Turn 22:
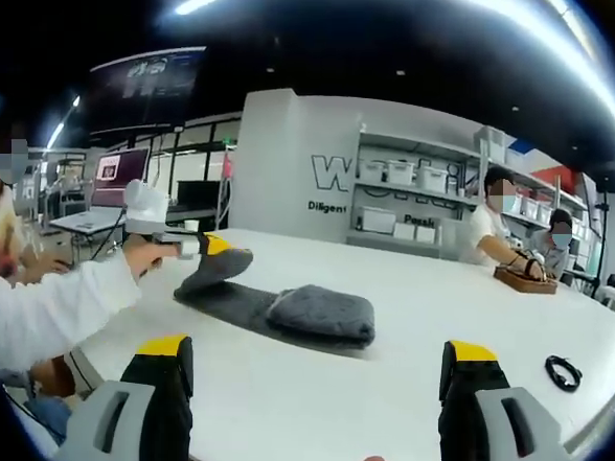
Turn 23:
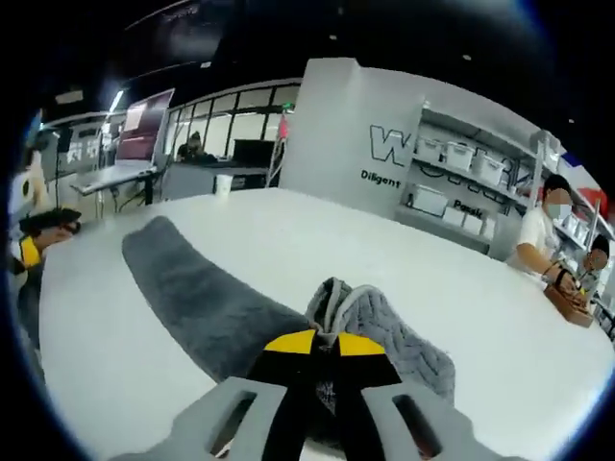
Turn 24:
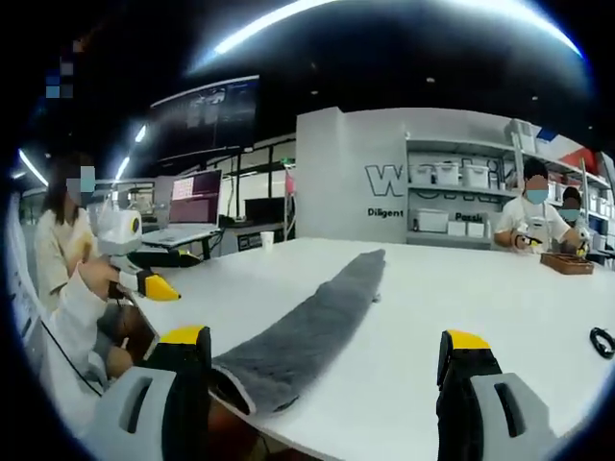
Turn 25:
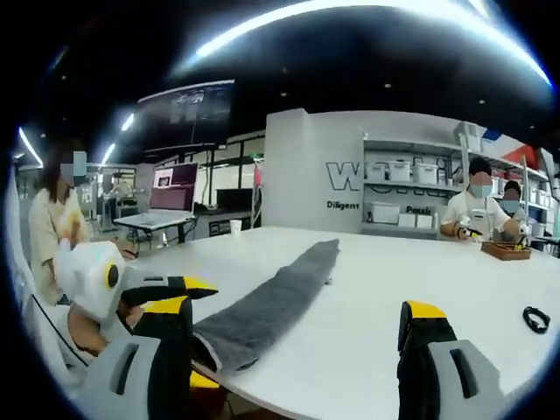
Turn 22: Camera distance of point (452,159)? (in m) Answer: 2.37 meters.
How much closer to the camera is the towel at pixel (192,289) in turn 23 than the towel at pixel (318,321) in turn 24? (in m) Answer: 0.09 meters.
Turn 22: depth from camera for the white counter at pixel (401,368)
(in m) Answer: 0.26 meters.
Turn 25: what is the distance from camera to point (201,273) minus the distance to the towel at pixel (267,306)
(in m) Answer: 0.17 meters.
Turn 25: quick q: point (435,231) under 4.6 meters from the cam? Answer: Yes.
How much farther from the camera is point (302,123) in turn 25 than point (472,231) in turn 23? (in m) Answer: 1.05 meters.
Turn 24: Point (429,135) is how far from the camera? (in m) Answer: 2.33 meters.
